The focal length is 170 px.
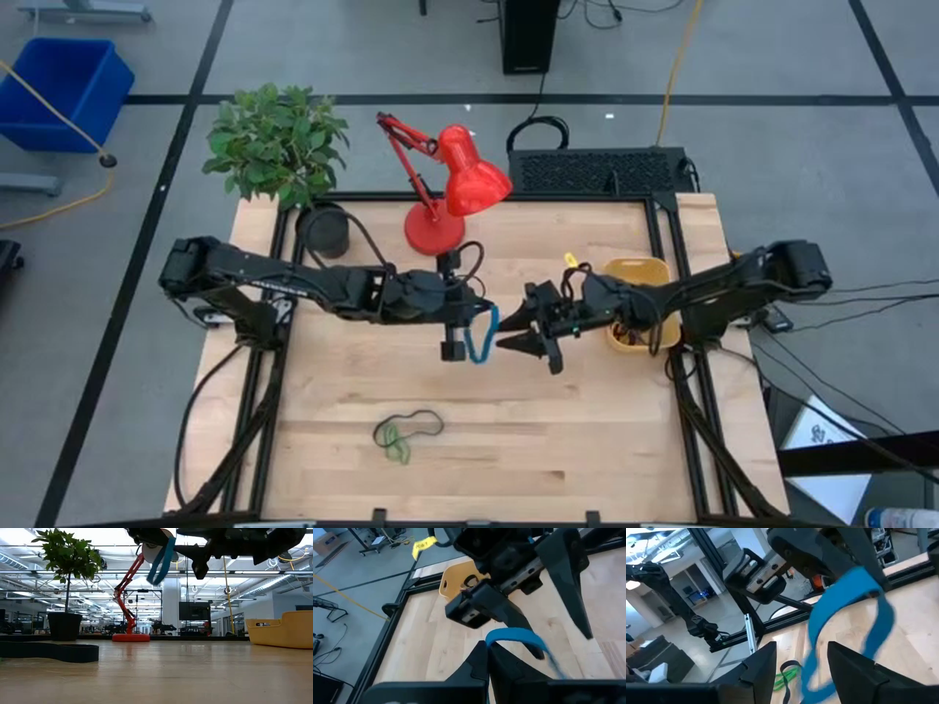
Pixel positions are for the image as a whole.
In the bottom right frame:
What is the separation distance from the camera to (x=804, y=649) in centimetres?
47.3

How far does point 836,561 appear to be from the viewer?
11.0cm

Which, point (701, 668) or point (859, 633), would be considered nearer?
point (859, 633)

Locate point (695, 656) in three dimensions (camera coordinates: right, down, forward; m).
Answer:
(-1.679, 0.789, 3.348)

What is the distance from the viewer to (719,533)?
4.563 m

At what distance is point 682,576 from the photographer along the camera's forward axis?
5.035m

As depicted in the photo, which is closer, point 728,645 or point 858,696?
point 858,696

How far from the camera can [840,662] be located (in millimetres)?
86

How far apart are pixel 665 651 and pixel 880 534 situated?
3393mm

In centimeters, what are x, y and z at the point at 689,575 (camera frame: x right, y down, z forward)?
(-270.6, -118.8, 508.0)

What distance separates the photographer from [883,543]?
1.747 meters

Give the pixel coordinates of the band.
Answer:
(864, 617)

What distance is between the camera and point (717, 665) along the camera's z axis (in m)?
2.616

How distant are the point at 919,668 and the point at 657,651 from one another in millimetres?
3445

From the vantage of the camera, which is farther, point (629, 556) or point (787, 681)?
point (629, 556)

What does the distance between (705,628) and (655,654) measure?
275.5 centimetres

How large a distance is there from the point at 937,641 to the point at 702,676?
2.778 metres

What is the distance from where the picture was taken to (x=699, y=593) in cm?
520.4
